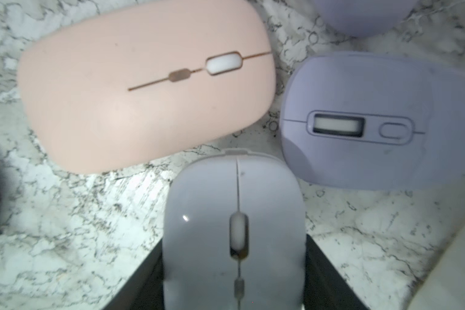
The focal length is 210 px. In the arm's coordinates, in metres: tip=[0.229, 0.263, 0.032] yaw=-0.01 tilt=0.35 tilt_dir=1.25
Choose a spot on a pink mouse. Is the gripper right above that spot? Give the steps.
Pink mouse: pixel (143, 81)
Going straight down, the gripper lands at: (241, 250)
Error right in the image ≈ -0.039 m
Error up in the image ≈ 0.071 m
Image right, in the arm's axes = (cos(yaw), sin(yaw)) = (cos(-0.01), sin(-0.01)) = (1.000, -0.010)
Image up, in the arm's axes = (-sin(yaw), cos(yaw)) = (0.010, 1.000)
Move = error right × image right + error up × image up = -0.039 × (1.000, -0.010) + 0.071 × (0.010, 1.000) = (-0.038, 0.071) m
Target = tip + move = (0.229, 0.263) + (-0.038, 0.071) = (0.191, 0.334) m
Distance to move = √((-0.038)² + 0.071²) = 0.081 m
Lined up (within 0.02 m)? 0.081 ≥ 0.02, so no
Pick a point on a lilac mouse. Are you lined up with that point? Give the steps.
Lilac mouse: pixel (387, 122)
Going straight down, the gripper lands at: (241, 250)
Error right in the image ≈ 0.059 m
Error up in the image ≈ 0.057 m
Image right, in the arm's axes = (cos(yaw), sin(yaw)) = (cos(-0.01), sin(-0.01)) = (1.000, -0.010)
Image up, in the arm's axes = (-sin(yaw), cos(yaw)) = (0.010, 1.000)
Move = error right × image right + error up × image up = 0.059 × (1.000, -0.010) + 0.057 × (0.010, 1.000) = (0.060, 0.056) m
Target = tip + move = (0.229, 0.263) + (0.060, 0.056) = (0.289, 0.319) m
Distance to move = √(0.060² + 0.056²) = 0.082 m
Lined up (within 0.02 m)? 0.082 ≥ 0.02, so no
